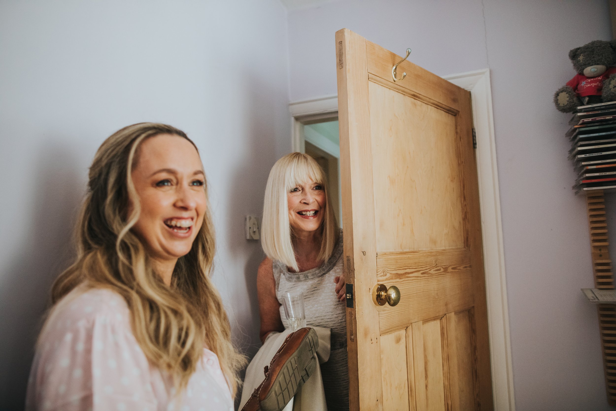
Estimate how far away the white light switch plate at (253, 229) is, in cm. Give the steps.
Edge pixels: (251, 215), (252, 239)
Physical span ≈ 11.4 cm
Apparent span = sqrt((252 - 251)^2 + (239 - 215)^2) = 24 px
Focal length ≈ 400 px
Distance = focal length * physical span / apparent span = 400 * 11.4 / 24 = 190.0 cm
